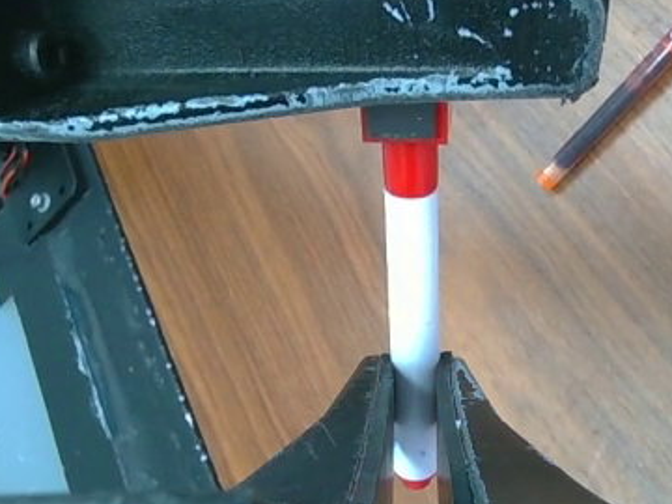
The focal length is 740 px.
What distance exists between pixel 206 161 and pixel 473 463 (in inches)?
15.56

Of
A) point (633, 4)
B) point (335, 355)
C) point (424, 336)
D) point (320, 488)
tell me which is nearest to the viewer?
point (320, 488)

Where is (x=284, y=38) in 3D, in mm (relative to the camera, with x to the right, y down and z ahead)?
(-6, -28, 98)

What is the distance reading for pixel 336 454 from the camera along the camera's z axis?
0.305 feet

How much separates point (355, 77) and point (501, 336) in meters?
0.246

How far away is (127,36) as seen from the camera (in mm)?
104

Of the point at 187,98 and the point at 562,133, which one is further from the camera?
the point at 562,133

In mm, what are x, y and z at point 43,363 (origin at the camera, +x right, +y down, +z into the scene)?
(-195, 75, 516)

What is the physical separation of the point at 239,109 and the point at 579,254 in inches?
9.52

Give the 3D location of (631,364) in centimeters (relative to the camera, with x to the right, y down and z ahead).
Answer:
(12.1, 4.6, 28.7)

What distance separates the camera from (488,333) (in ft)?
1.080

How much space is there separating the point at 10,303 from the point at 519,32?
0.531 m

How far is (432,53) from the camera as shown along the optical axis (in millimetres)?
94

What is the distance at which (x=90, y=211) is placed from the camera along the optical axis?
1.694 ft

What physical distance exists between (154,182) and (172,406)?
0.145 m

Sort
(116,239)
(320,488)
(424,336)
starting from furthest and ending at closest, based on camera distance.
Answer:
(116,239) → (424,336) → (320,488)

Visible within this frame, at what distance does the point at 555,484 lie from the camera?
0.079m

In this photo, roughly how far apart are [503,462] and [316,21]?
0.197 ft

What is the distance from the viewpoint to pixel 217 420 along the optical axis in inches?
16.57

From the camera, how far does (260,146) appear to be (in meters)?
0.436

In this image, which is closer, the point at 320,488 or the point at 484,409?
the point at 320,488

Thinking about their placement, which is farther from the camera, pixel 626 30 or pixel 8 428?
pixel 8 428

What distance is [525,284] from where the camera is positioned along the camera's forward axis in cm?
32.2
